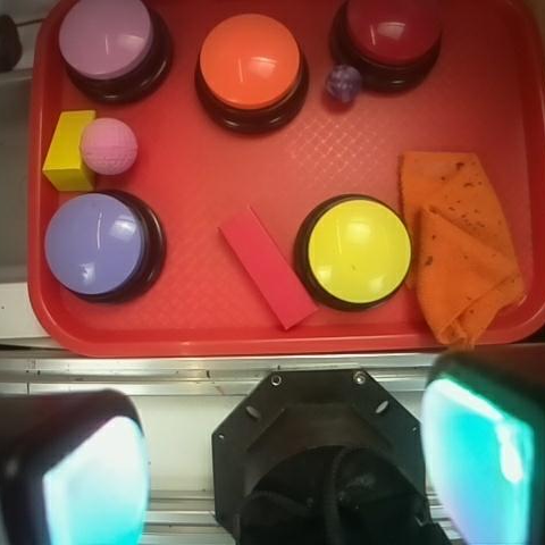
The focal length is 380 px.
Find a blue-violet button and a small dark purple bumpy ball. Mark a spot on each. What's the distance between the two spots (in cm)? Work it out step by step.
Blue-violet button: pixel (97, 241), depth ≈ 25.4 cm
Small dark purple bumpy ball: pixel (344, 81), depth ≈ 27.3 cm
Difference in the image plane ≈ 21.1 cm
Depth difference = 27.3 − 25.4 = 1.9 cm
Distance = √(difference in the image plane² + depth difference²) = √(21.1² + 1.9²) = 21.2 cm
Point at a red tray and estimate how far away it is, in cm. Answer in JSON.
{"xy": [169, 336], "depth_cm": 28.4}
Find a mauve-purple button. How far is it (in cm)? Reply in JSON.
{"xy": [108, 41], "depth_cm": 25.9}
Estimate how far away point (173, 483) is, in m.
0.280
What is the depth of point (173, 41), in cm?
29.5
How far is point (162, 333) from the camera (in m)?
0.285
